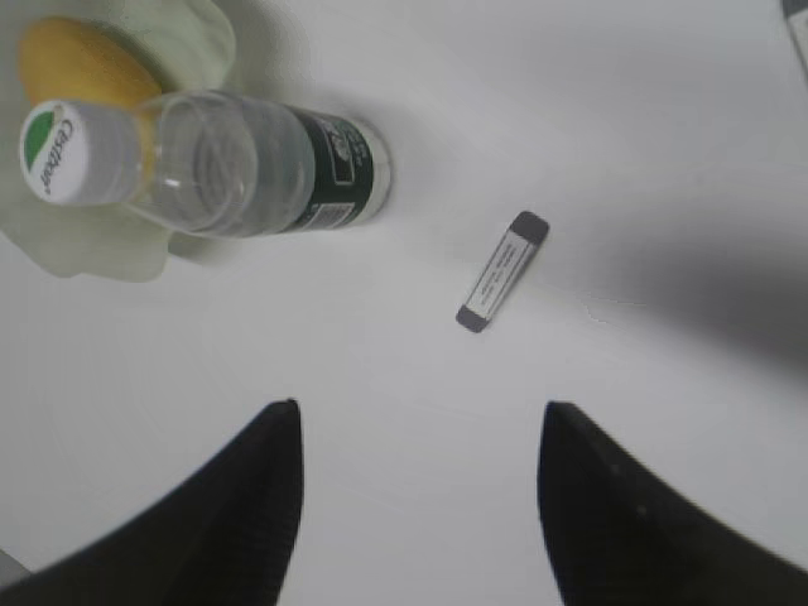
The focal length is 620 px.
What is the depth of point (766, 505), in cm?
27.4
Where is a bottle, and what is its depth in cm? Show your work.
Pixel: (211, 164)
Endpoints: (205, 92), (205, 235)
Size in pixels = 235 - 92 = 143 px
True size ~ 5.1 cm
Distance = focal length * true size / size in pixels = 620 * 5.1 / 143 = 22.1 cm
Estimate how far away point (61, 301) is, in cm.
43.2
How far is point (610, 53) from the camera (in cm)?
27.7
